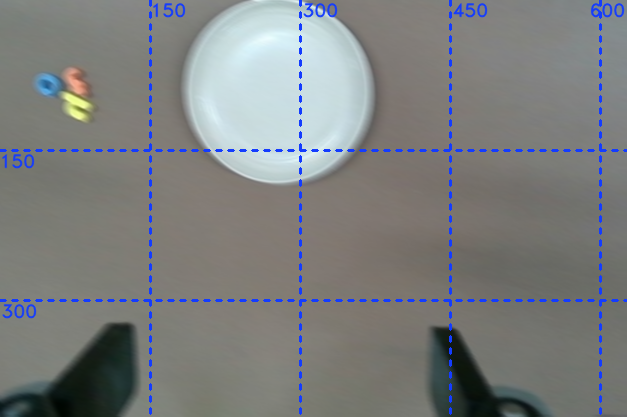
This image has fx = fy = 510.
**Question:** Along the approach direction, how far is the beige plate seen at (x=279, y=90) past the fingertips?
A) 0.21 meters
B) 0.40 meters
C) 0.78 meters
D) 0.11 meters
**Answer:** B

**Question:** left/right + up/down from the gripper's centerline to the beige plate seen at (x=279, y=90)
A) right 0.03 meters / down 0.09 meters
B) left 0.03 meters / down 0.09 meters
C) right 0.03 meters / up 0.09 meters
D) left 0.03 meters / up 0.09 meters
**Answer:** D

